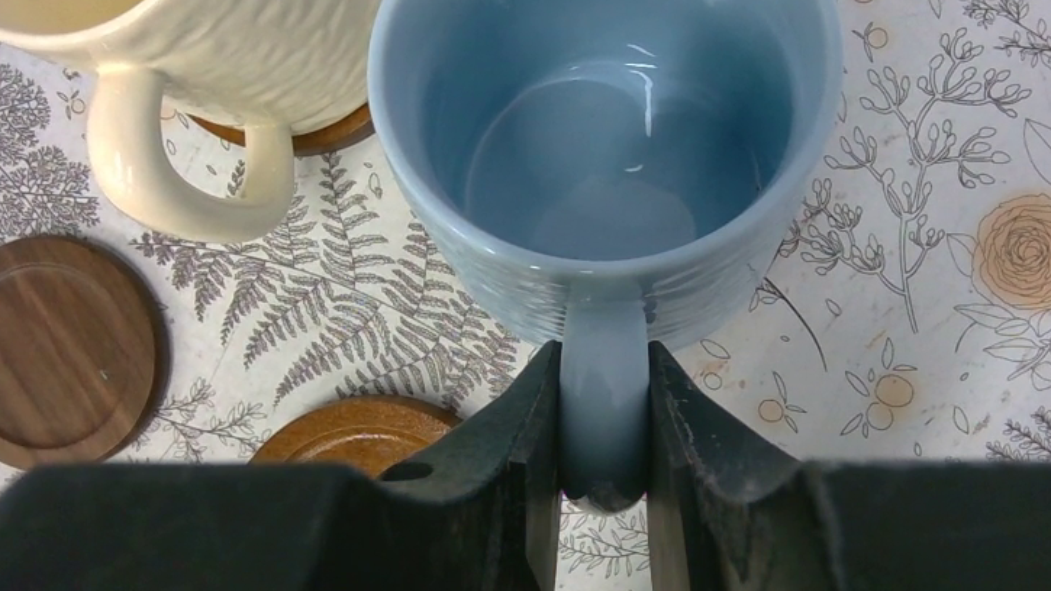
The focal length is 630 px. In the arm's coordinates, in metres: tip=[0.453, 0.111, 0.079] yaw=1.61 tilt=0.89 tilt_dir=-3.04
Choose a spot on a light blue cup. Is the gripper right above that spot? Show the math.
Light blue cup: pixel (603, 74)
Spot straight below the gripper: (604, 355)
Gap right in the picture: about -0.001 m
Gap up in the picture: about 0.074 m
Picture right, in the arm's axes = (cos(yaw), sin(yaw)) = (cos(1.61), sin(1.61)) = (-0.039, 0.999)
Picture up, in the arm's axes = (-sin(yaw), cos(yaw)) = (-0.999, -0.039)
Move = gap right * picture right + gap up * picture up = -0.001 * (-0.039, 0.999) + 0.074 * (-0.999, -0.039) = (-0.074, -0.004) m
Goal = tip + move = (0.453, 0.111) + (-0.074, -0.004) = (0.379, 0.107) m
Distance to move = sqrt((-0.074)^2 + (-0.004)^2) = 0.074 m
Lined up (within 0.02 m)? 0.074 >= 0.02, so no
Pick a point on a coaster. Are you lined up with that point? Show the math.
Coaster: pixel (79, 364)
Spot straight below the gripper: (604, 355)
Gap right in the picture: about -0.205 m
Gap up in the picture: about -0.011 m
Picture right, in the arm's axes = (cos(yaw), sin(yaw)) = (cos(1.61), sin(1.61)) = (-0.039, 0.999)
Picture up, in the arm's axes = (-sin(yaw), cos(yaw)) = (-0.999, -0.039)
Move = gap right * picture right + gap up * picture up = -0.205 * (-0.039, 0.999) + (-0.011) * (-0.999, -0.039) = (0.019, -0.204) m
Goal = tip + move = (0.453, 0.111) + (0.019, -0.204) = (0.472, -0.093) m
Distance to move = sqrt(0.019^2 + (-0.204)^2) = 0.205 m
Lined up (within 0.02 m)? 0.205 >= 0.02, so no
